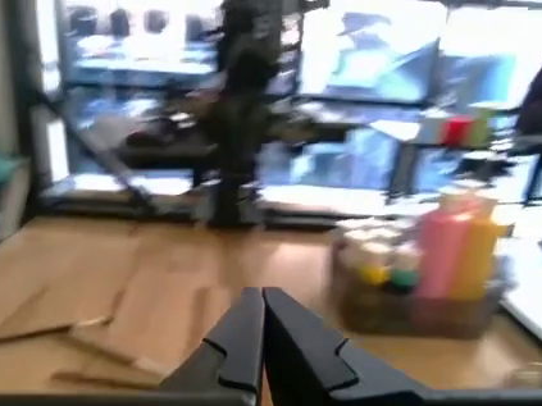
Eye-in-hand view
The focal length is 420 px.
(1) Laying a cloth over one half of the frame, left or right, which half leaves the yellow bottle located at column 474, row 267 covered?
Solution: right
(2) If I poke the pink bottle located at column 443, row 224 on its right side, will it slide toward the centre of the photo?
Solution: yes
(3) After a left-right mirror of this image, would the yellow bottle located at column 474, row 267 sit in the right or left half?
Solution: left
